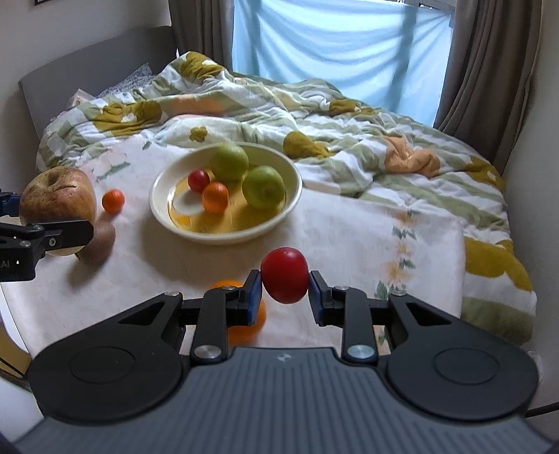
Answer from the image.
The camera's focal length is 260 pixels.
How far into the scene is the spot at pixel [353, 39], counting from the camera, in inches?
Close to 45.6 inches.
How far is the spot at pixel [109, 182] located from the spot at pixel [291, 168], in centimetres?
They're about 30.8 centimetres apart.
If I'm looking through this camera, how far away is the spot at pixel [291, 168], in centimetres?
35.0 centimetres from the camera.
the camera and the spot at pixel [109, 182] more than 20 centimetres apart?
yes
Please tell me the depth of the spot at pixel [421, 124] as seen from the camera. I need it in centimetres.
Looks like 104.8 centimetres.
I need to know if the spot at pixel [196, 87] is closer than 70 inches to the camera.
yes
